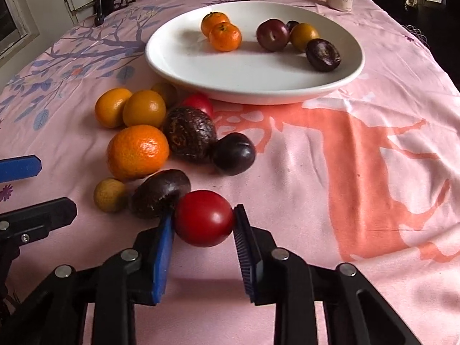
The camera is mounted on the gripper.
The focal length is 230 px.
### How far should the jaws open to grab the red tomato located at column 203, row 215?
Around 3 cm.

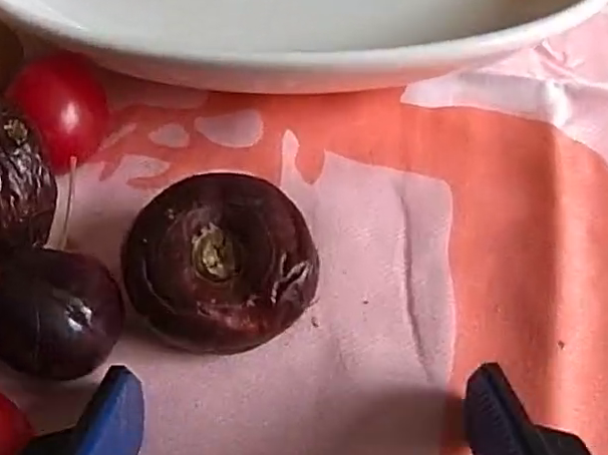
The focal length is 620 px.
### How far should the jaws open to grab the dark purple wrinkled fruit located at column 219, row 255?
Around 4 cm.

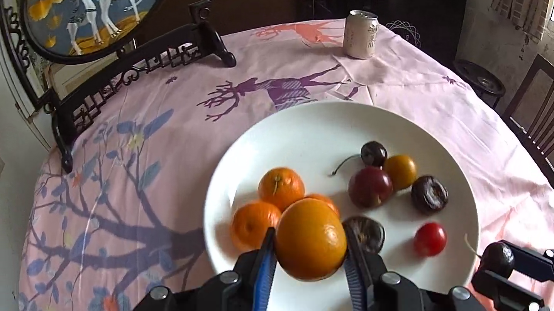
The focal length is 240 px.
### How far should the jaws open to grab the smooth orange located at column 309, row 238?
Around 3 cm.

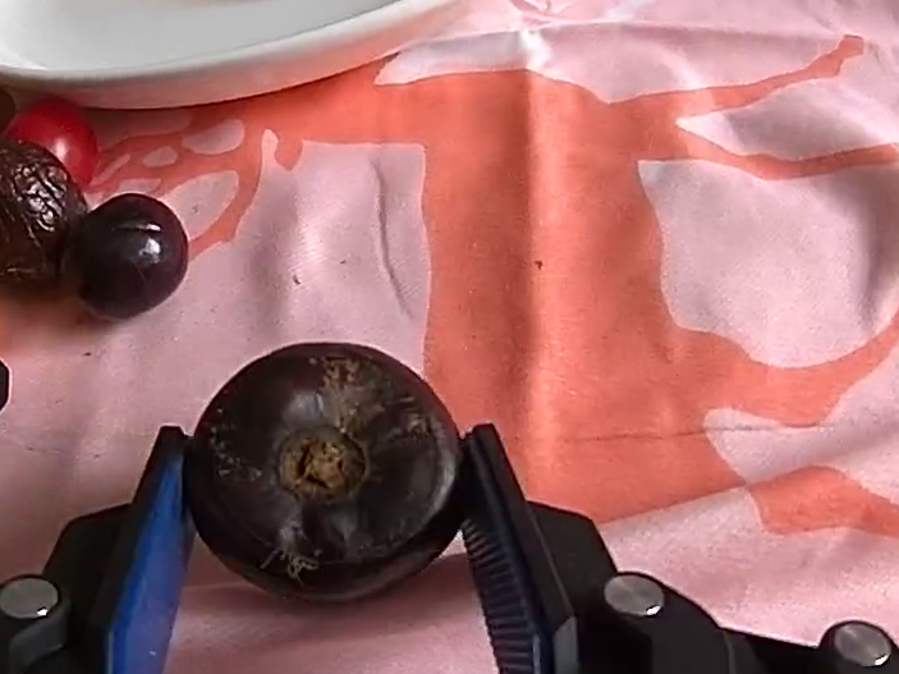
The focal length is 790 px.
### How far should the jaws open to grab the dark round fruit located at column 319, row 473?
Around 4 cm.

